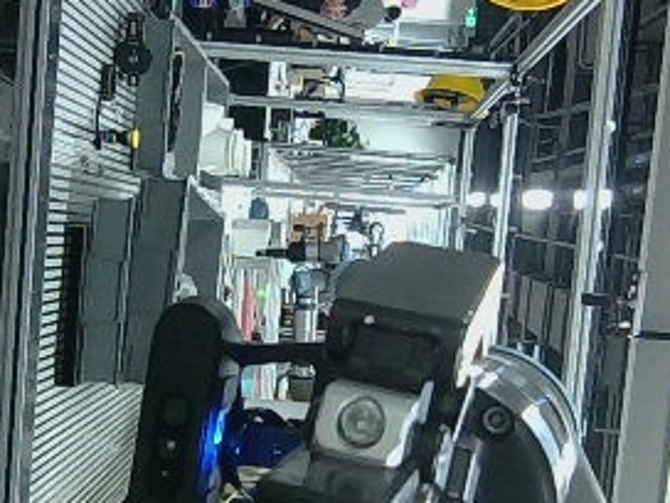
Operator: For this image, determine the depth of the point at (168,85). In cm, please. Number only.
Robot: 252.9
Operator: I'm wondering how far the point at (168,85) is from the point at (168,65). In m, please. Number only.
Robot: 0.043
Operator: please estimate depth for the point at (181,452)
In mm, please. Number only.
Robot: 345
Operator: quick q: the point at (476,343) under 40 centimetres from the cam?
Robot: Yes
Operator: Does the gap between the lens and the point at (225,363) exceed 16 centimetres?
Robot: Yes
